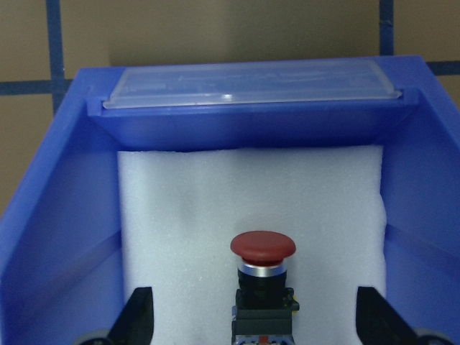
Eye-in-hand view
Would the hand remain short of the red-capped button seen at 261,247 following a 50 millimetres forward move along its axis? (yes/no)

No.

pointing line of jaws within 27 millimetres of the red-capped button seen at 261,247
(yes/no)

Yes.

